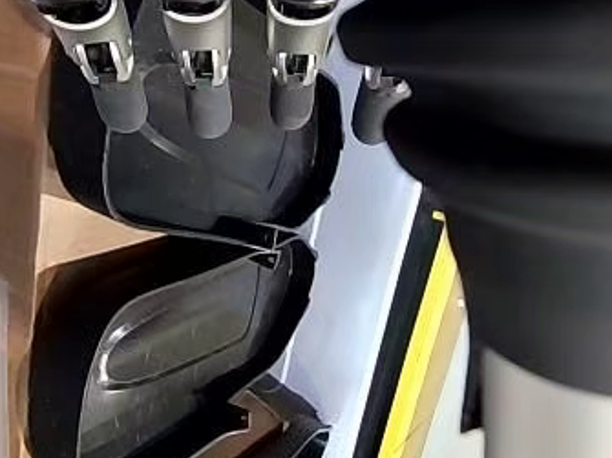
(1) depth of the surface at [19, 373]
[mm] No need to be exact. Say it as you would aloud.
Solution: two hundred seventy-seven millimetres
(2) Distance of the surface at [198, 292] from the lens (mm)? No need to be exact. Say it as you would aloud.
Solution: three hundred eighty-one millimetres
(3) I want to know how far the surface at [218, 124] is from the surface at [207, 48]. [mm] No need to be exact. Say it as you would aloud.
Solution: thirty-eight millimetres
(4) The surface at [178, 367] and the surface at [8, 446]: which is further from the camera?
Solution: the surface at [178, 367]
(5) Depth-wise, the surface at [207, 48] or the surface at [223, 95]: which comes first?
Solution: the surface at [207, 48]
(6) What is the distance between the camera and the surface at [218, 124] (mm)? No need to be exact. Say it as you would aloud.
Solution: one hundred eighty-one millimetres
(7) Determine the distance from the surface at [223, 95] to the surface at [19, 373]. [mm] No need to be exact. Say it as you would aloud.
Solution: one hundred ninety-eight millimetres
